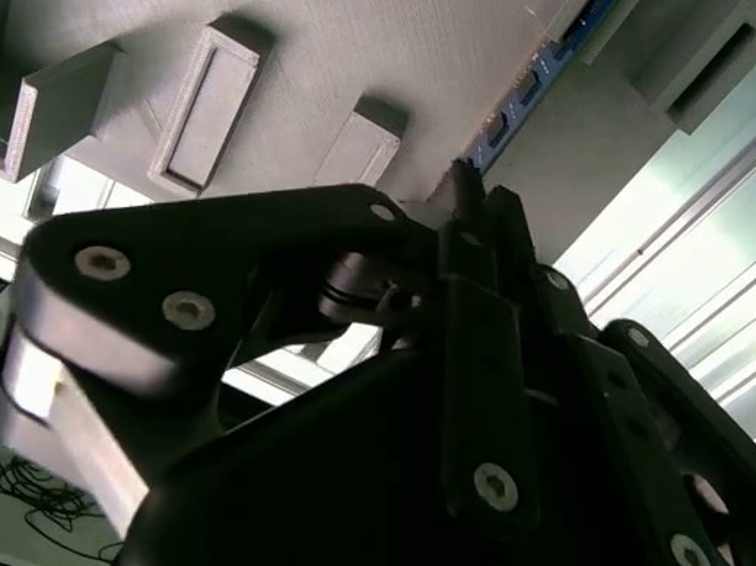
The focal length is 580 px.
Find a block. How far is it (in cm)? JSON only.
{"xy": [232, 51], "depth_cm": 16.4}
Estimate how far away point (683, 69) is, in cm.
14.9
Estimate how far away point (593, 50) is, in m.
0.146
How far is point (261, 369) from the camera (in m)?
0.261
